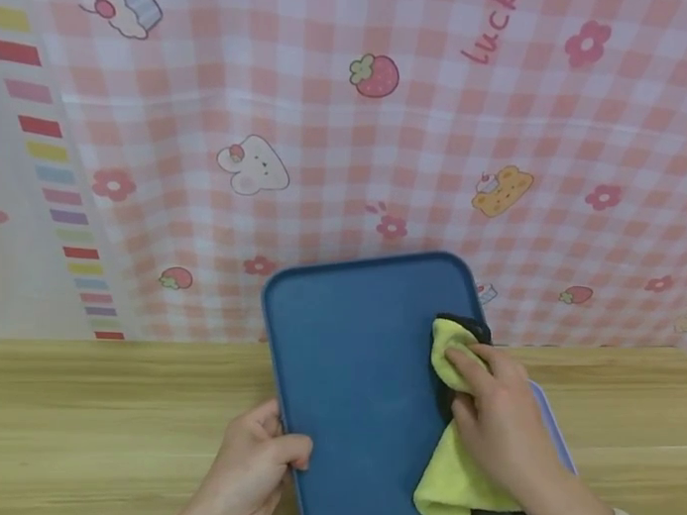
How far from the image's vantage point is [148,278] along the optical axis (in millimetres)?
600

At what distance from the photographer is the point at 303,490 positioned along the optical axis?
16.38 inches

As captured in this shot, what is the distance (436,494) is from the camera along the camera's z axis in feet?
1.379

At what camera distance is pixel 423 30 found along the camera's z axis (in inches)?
16.14

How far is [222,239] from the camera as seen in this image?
0.562 meters

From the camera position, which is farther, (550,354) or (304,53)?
(550,354)

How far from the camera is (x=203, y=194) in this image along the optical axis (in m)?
0.525

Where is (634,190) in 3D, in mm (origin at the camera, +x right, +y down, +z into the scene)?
(310, -80, 507)

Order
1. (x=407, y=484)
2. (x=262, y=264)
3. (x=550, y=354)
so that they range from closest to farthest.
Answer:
(x=407, y=484)
(x=262, y=264)
(x=550, y=354)

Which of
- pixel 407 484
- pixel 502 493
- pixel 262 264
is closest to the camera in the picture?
pixel 502 493

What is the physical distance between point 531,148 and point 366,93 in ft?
0.581

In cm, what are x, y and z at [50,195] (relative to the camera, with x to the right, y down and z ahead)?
(-28.8, -6.7, 52.3)

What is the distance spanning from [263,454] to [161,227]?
28.9 cm

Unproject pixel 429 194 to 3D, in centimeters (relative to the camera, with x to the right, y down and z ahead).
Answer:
(9.0, -7.3, 51.6)

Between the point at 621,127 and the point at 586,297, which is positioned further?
the point at 586,297

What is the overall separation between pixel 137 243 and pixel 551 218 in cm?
45.2

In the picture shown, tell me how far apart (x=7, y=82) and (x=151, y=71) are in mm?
130

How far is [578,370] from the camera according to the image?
68.6 cm

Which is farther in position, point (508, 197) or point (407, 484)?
point (508, 197)

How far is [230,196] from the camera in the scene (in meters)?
0.519

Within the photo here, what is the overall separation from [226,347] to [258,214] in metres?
0.255

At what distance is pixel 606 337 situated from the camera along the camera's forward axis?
69.3cm

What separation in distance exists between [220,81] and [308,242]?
198 millimetres
